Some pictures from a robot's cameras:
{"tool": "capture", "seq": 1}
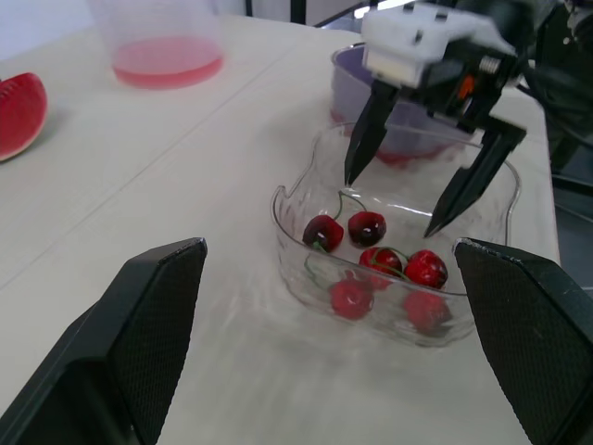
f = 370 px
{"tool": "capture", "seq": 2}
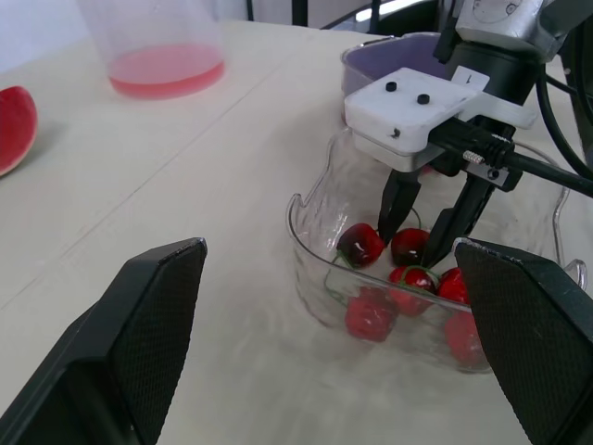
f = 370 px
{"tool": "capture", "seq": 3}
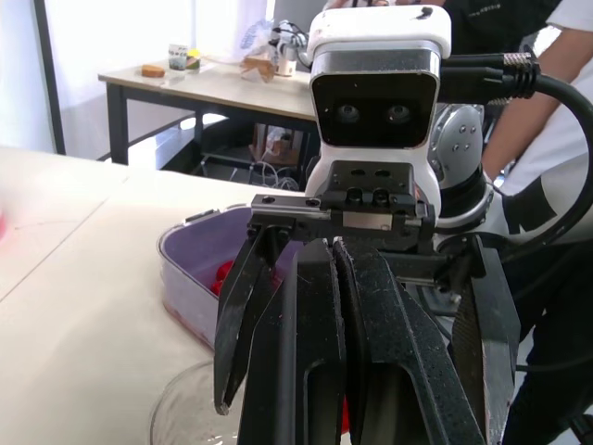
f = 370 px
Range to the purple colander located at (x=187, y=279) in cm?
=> about 29.1cm
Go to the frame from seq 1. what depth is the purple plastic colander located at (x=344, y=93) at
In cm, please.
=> about 36.9cm
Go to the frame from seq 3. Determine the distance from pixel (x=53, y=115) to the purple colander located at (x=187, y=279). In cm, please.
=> about 96.6cm
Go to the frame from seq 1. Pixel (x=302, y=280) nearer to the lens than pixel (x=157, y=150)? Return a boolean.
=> true
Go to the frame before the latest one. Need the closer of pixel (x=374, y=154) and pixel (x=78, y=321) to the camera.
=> pixel (x=78, y=321)
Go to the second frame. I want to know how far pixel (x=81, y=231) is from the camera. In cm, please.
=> about 29.6cm
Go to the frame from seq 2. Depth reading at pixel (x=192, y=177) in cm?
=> about 34.4cm
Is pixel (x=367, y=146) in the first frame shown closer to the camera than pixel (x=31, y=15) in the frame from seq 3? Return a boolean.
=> true
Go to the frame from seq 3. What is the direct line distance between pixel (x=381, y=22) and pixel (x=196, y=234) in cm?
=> about 28.6cm
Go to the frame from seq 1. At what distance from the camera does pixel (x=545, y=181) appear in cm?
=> about 36.8cm
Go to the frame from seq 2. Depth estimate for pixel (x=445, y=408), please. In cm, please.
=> about 19.4cm
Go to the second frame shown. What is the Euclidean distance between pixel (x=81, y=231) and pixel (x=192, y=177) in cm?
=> about 10.4cm
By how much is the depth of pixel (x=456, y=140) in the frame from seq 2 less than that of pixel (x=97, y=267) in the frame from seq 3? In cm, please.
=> 23.5cm
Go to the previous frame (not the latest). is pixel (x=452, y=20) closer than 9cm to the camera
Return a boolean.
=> false
